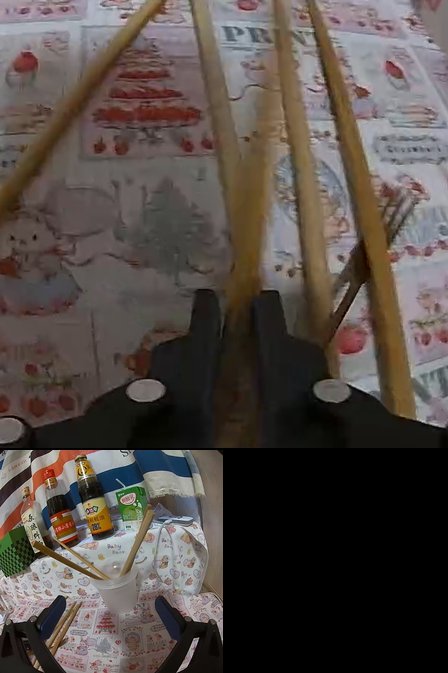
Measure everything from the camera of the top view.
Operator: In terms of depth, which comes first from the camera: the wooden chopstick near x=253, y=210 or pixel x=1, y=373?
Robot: Pixel x=1, y=373 is closest.
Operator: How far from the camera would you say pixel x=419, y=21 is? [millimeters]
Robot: Depth: 241 mm.
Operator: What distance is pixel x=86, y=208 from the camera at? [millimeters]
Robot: The camera is 142 mm from pixel x=86, y=208.
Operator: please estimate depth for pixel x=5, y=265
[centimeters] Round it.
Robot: 13 cm, roughly.
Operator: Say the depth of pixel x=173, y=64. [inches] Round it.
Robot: Pixel x=173, y=64 sits about 7 in away.
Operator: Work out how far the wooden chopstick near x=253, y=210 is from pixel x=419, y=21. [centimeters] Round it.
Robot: Roughly 18 cm.
